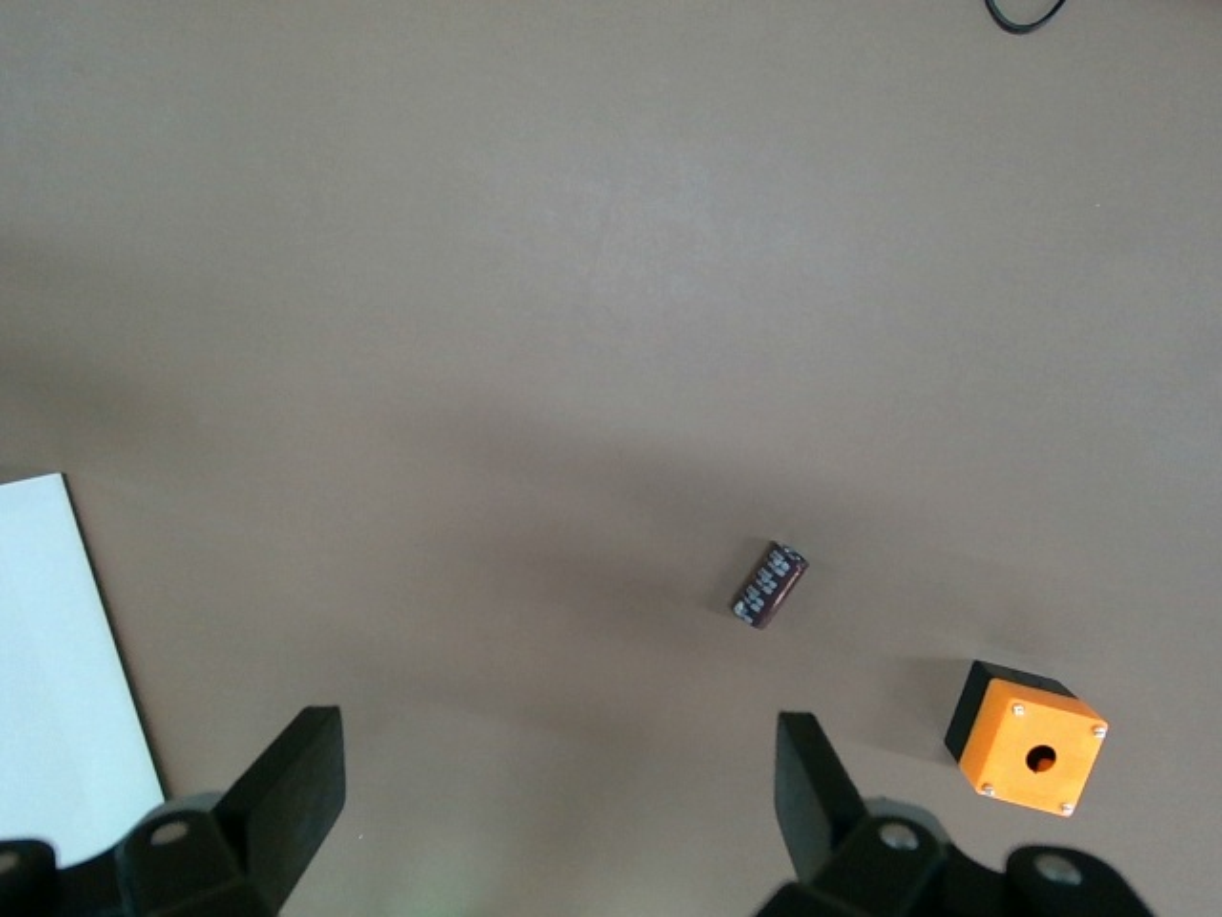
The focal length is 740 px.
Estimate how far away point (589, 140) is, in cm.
52.3
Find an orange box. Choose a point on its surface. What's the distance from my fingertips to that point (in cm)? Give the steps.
Where the fingertips would meet: pixel (567, 730), depth ≈ 16.4 cm
Orange box: pixel (1024, 740), depth ≈ 52.1 cm
Ahead = object depth − fingertip depth = 52.1 − 16.4 = 35.7 cm
Right of the fingertips ≈ 30.1 cm
Down from the fingertips ≈ 13.8 cm
Distance = √(ahead² + right² + down²) = √(35.7² + 30.1² + 13.8²) = 48.7 cm
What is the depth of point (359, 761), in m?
0.620
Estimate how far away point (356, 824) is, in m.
0.631
